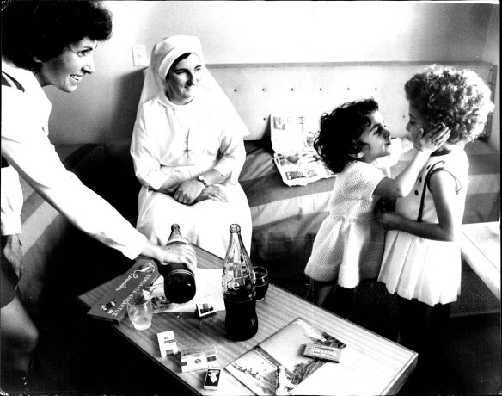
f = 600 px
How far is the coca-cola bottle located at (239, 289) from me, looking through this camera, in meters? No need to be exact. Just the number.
1.5
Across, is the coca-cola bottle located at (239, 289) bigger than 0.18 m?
No.
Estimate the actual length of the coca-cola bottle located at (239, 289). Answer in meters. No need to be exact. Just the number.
0.3
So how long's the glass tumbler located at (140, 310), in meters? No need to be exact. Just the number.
0.1
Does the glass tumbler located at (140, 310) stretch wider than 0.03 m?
Yes.
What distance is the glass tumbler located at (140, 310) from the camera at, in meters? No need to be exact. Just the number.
1.6
